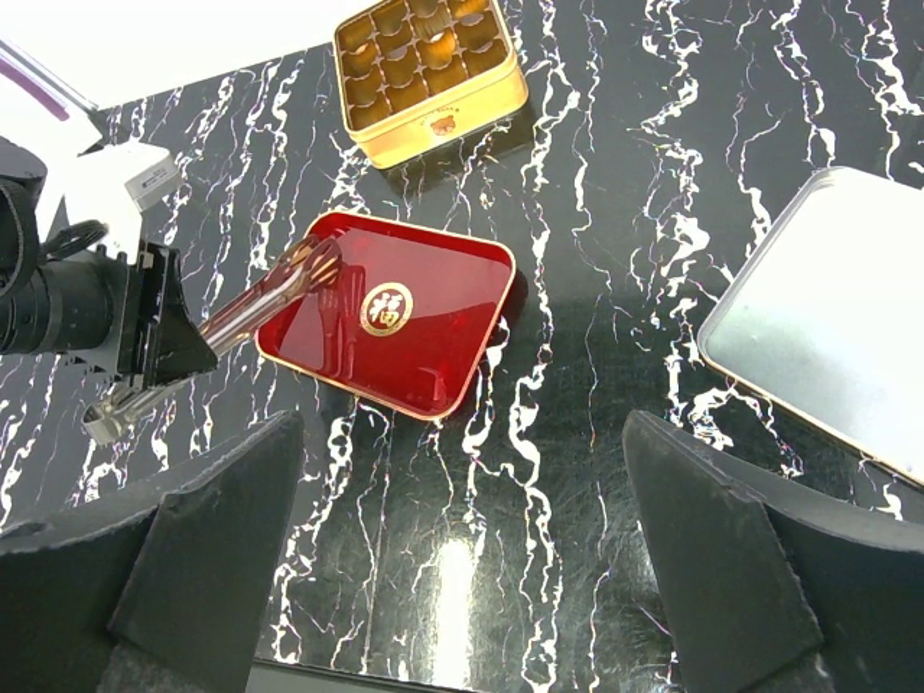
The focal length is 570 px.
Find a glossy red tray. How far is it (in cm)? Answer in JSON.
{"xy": [396, 335], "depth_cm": 52.4}
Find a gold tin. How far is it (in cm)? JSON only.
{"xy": [428, 68], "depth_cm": 56.7}
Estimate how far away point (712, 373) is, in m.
0.417
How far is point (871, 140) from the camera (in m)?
0.435
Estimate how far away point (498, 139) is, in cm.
56.7
